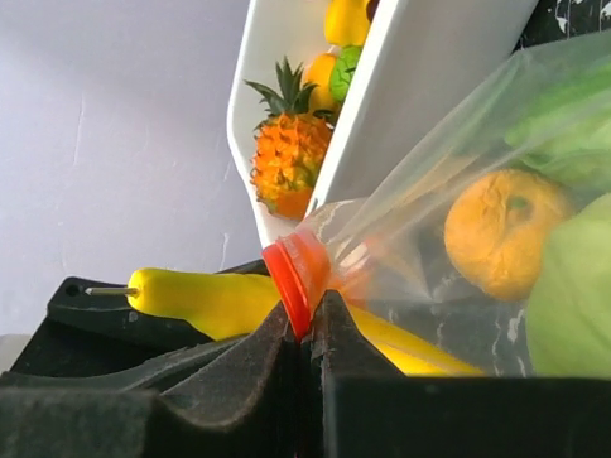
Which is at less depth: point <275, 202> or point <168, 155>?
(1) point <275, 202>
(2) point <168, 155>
(1) point <275, 202>
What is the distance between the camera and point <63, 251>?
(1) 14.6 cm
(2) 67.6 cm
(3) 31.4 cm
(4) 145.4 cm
(2) 67.6 cm
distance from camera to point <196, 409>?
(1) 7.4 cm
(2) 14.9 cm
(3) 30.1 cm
(1) 7.4 cm
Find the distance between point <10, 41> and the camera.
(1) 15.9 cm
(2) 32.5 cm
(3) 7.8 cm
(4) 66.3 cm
(4) 66.3 cm
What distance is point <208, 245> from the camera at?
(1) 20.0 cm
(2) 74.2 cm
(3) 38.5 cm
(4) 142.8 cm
(2) 74.2 cm
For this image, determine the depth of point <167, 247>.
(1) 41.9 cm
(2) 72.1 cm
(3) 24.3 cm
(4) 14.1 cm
(2) 72.1 cm
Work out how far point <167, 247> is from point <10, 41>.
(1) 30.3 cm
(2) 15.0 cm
(1) 30.3 cm
